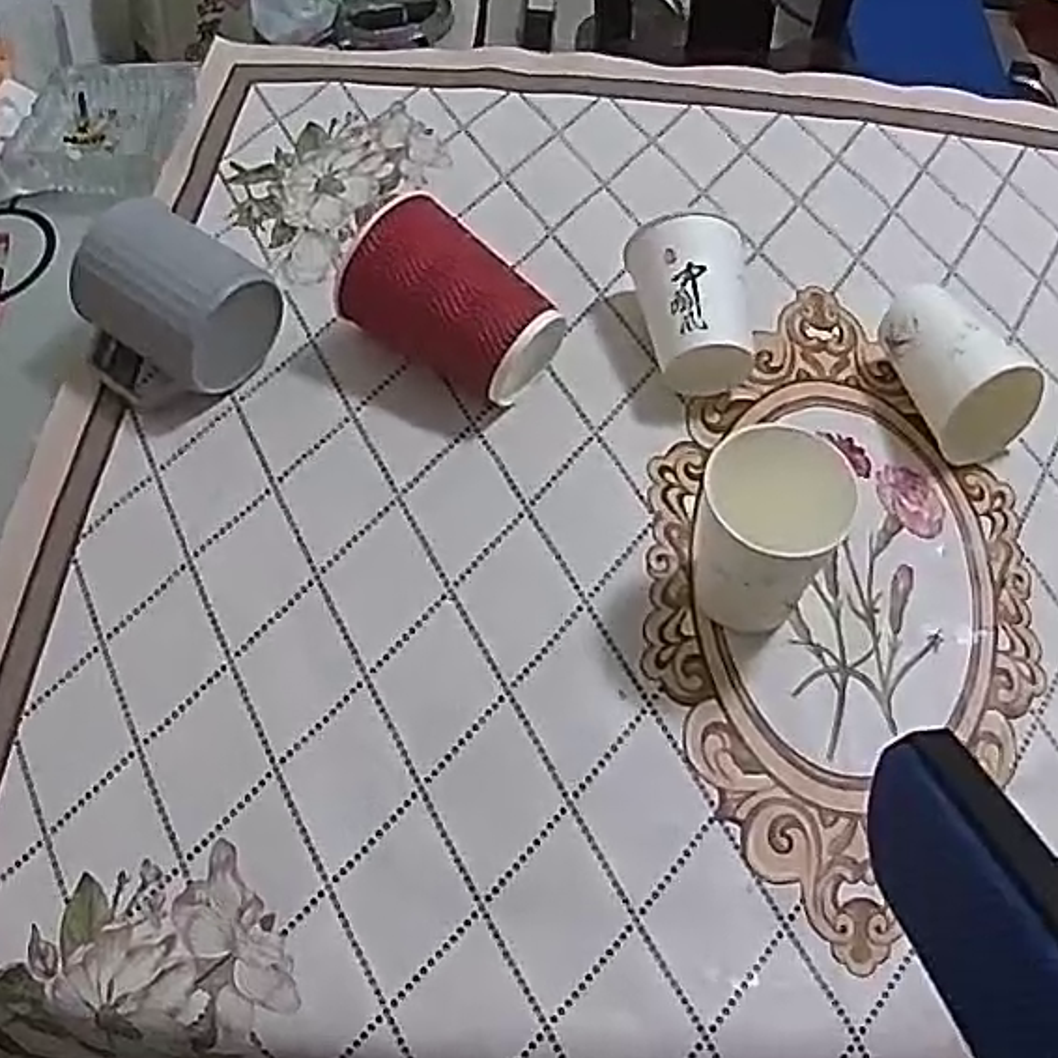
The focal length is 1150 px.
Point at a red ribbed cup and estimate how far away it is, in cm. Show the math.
Pixel: (445, 301)
Edge pixels: (355, 230), (529, 381)
Span in pixels = sqrt((529 - 355)^2 + (381 - 230)^2) = 230 px
Real span: about 12.5 cm
Distance = focal length * real span / span in pixels = 1150 * 12.5 / 230 = 62.5 cm
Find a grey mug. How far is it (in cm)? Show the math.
Pixel: (176, 305)
Edge pixels: (73, 258), (261, 367)
Span in pixels = sqrt((261 - 73)^2 + (367 - 258)^2) = 217 px
Real span: about 12.6 cm
Distance = focal length * real span / span in pixels = 1150 * 12.6 / 217 = 66.8 cm
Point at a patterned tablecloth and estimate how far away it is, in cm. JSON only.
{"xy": [382, 720], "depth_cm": 53.0}
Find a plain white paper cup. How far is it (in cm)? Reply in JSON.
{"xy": [959, 371], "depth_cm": 56.9}
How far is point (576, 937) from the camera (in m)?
0.455
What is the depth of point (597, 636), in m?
0.552
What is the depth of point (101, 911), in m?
0.473
